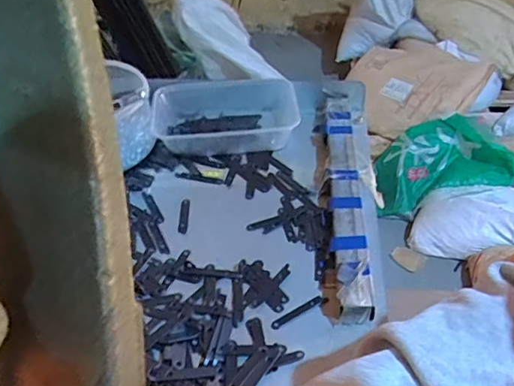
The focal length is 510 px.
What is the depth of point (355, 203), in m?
0.516
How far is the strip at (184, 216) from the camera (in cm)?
50.9
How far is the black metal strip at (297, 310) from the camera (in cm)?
43.1
